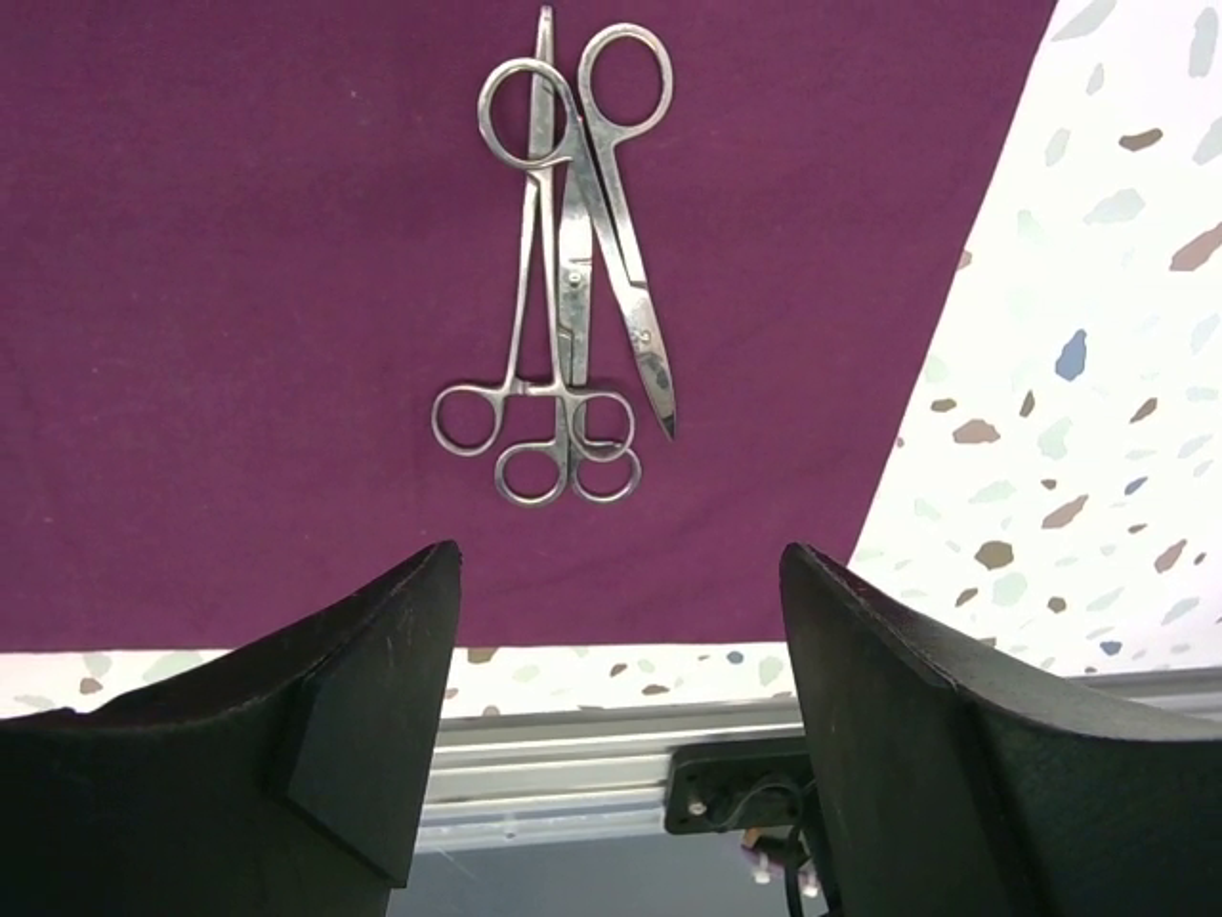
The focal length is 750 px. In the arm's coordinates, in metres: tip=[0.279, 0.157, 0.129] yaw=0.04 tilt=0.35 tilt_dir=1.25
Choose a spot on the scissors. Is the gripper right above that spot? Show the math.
Scissors: at (566, 447)
Spot straight below the gripper: (578, 338)
Offset right in the image ≈ -0.006 m
Offset up in the image ≈ -0.043 m
Image right, in the arm's axes = (cos(yaw), sin(yaw)) = (cos(0.04), sin(0.04)) = (0.999, 0.040)
Image up, in the arm's axes = (-sin(yaw), cos(yaw)) = (-0.040, 0.999)
Move = offset right × image right + offset up × image up = -0.006 × (0.999, 0.040) + (-0.043) × (-0.040, 0.999) = (-0.004, -0.043) m
New position = tip + move = (0.279, 0.157) + (-0.004, -0.043) = (0.275, 0.114) m
Length of the move = √((-0.004)² + (-0.043)²) = 0.043 m
Lined up (within 0.02 m)? 0.043 ≥ 0.02, so no
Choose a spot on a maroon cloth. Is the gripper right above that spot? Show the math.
Maroon cloth: at (260, 209)
Spot straight below the gripper: (578, 338)
Offset right in the image ≈ -0.090 m
Offset up in the image ≈ 0.046 m
Image right, in the arm's axes = (cos(yaw), sin(yaw)) = (cos(0.04), sin(0.04)) = (0.999, 0.040)
Image up, in the arm's axes = (-sin(yaw), cos(yaw)) = (-0.040, 0.999)
Move = offset right × image right + offset up × image up = -0.090 × (0.999, 0.040) + 0.046 × (-0.040, 0.999) = (-0.092, 0.042) m
New position = tip + move = (0.279, 0.157) + (-0.092, 0.042) = (0.187, 0.199) m
Length of the move = √((-0.092)² + 0.042²) = 0.101 m
Lined up (within 0.02 m)? 0.101 ≥ 0.02, so no
